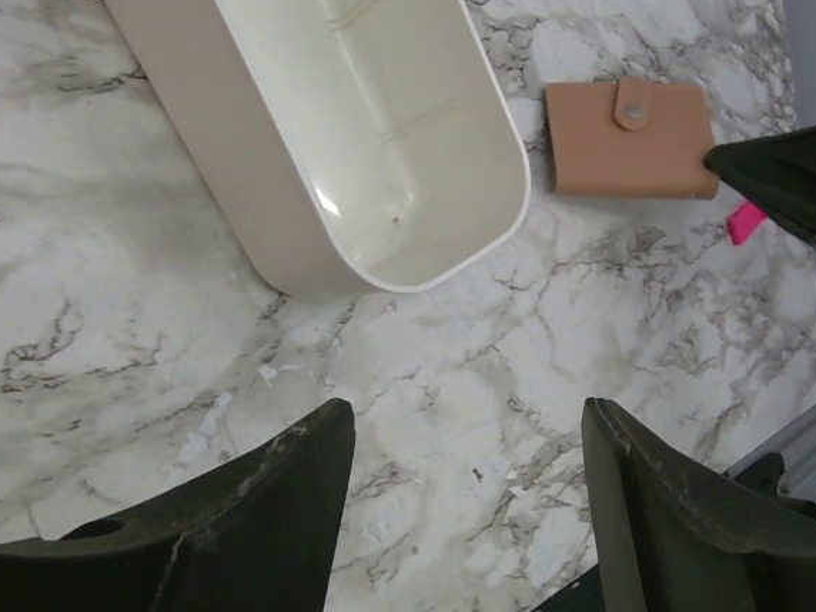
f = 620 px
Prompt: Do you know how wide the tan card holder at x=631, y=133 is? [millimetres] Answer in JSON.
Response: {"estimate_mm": 104}

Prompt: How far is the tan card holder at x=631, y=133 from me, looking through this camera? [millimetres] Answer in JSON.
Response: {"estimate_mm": 383}

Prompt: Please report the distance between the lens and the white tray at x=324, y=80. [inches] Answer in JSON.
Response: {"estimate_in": 11.2}

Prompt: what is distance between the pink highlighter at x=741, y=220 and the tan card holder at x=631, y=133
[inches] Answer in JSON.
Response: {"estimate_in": 8.7}

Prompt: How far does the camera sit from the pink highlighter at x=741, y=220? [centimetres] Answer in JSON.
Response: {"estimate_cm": 55.5}

